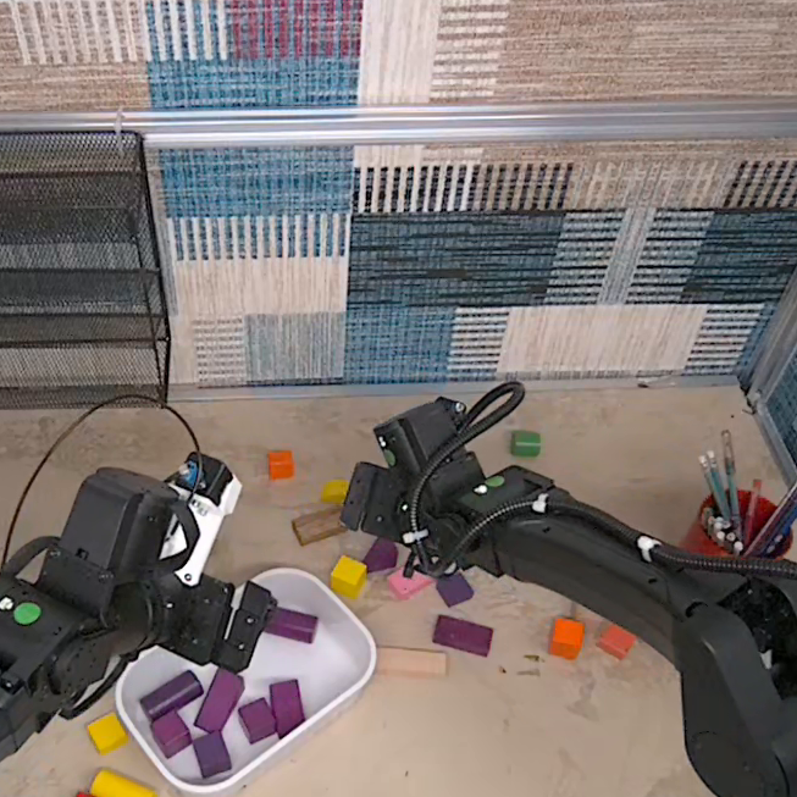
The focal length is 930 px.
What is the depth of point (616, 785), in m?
0.898
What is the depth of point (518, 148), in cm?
101.1
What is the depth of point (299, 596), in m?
0.972
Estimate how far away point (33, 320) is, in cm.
117.3
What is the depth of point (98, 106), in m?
0.957
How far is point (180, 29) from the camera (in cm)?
89.3
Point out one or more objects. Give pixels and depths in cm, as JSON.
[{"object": "small yellow cube block", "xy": [110, 736], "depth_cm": 88.0}]
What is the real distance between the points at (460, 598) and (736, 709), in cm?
51.9
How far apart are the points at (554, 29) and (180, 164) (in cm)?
40.5
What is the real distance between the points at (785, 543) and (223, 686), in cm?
59.4
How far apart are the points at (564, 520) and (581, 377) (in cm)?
67.7
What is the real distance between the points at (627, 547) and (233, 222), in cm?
64.8
